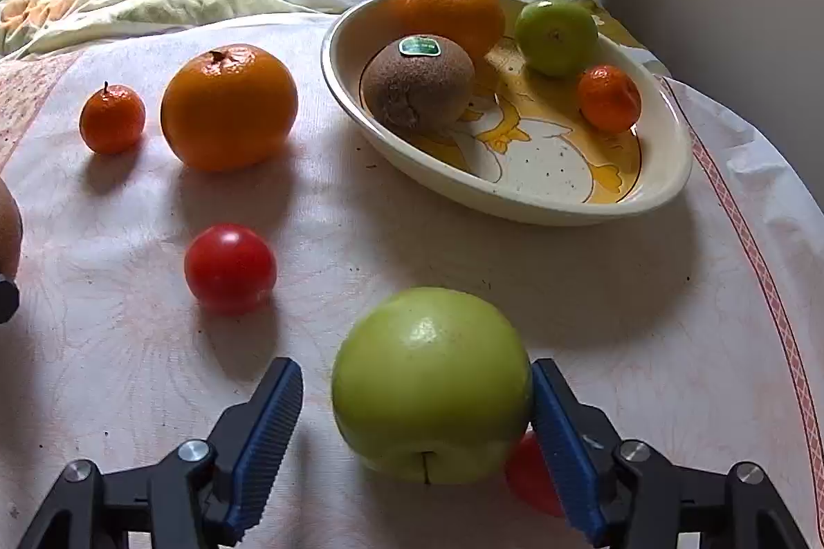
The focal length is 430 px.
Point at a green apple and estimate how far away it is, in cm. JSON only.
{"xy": [431, 389], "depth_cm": 8.8}
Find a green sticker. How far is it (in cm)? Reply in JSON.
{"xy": [416, 45], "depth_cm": 16.9}
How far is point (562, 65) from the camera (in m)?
0.221
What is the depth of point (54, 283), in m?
0.134
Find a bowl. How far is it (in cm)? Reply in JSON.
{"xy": [523, 158], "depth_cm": 19.5}
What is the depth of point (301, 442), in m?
0.122
